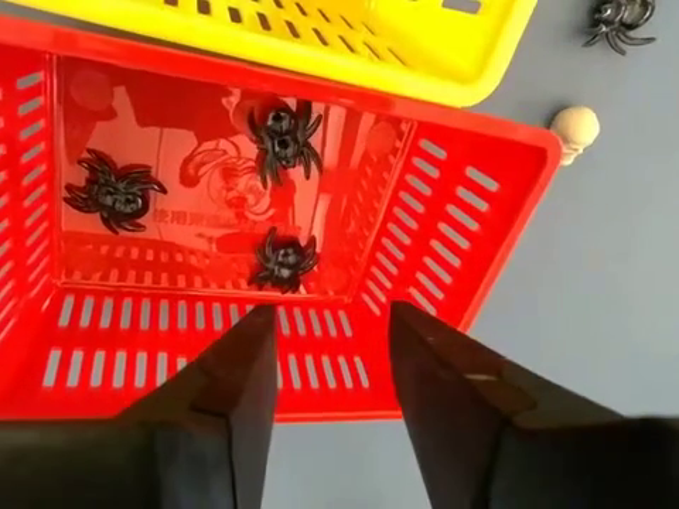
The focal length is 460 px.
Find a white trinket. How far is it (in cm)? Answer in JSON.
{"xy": [573, 127], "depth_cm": 17.8}
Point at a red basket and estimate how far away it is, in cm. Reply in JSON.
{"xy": [4, 283], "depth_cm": 13.3}
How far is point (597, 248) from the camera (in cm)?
22.8
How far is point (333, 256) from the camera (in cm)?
19.7
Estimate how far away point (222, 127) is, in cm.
15.8
